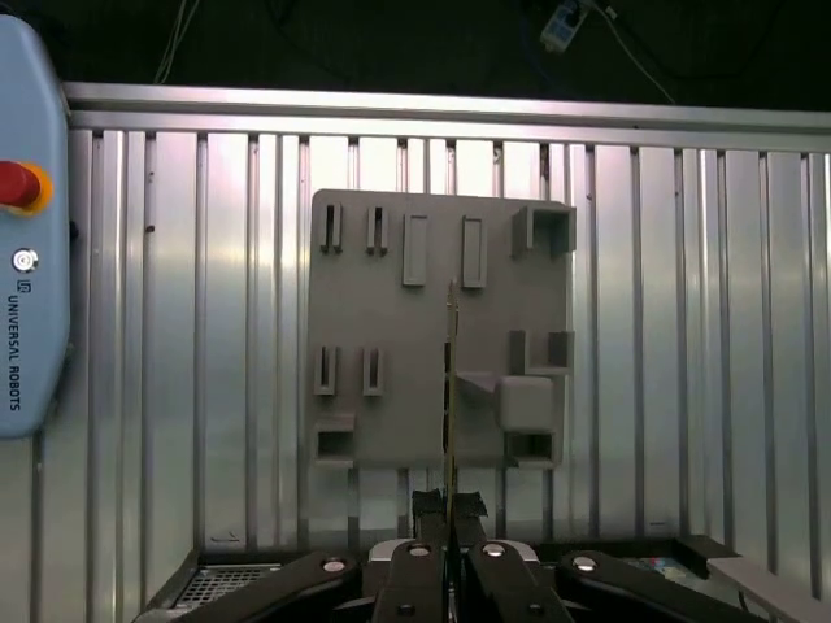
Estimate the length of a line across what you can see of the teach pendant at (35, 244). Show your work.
True span ≈ 28.0 cm
Endpoints: (35, 34), (35, 431)
Span in the image = 431 − 34 = 397 px
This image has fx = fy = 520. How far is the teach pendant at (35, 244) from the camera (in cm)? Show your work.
Depth = focal length × true span / span in the image = 520 × 28.0 / 397 = 36.7 cm
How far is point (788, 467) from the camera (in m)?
0.437
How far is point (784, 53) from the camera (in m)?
1.367
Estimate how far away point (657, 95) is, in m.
1.327
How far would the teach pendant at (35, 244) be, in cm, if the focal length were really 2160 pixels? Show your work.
Depth = focal length × true span / span in the image = 2160 × 28.0 / 397 = 152.3 cm
